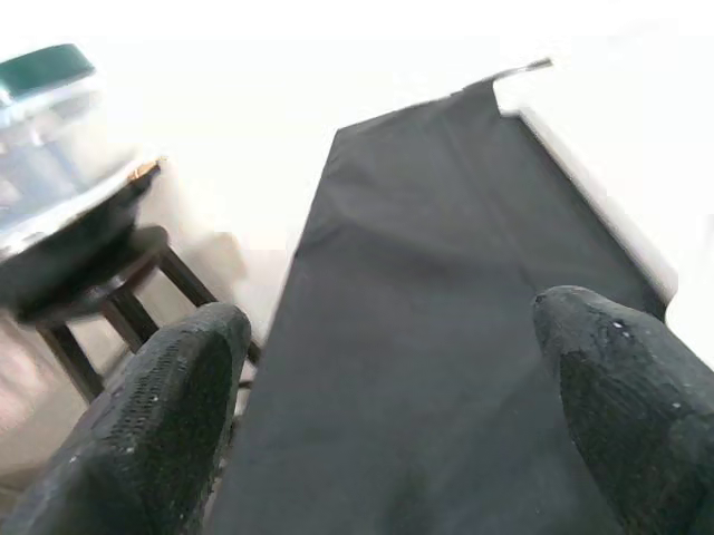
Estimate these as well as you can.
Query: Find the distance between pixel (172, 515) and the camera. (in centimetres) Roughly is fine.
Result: 6 cm.
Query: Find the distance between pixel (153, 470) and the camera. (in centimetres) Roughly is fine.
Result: 6 cm.
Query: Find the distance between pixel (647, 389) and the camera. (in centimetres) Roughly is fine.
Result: 6 cm.
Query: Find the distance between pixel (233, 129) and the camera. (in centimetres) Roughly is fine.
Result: 82 cm.
